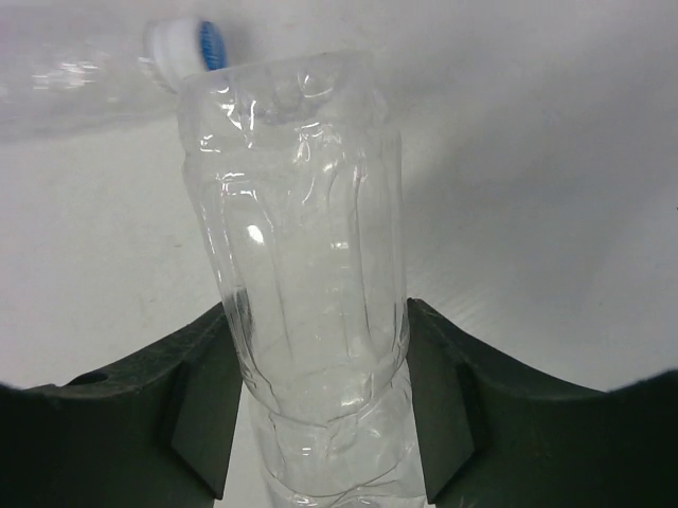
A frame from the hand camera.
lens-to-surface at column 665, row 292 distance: 18.9 cm
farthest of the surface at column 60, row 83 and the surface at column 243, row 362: the surface at column 60, row 83
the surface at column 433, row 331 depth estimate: 10.7 cm
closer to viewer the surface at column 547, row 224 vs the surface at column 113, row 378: the surface at column 113, row 378
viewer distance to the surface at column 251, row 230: 14.0 cm
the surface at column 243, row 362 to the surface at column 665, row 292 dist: 18.9 cm
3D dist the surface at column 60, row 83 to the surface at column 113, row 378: 18.8 cm
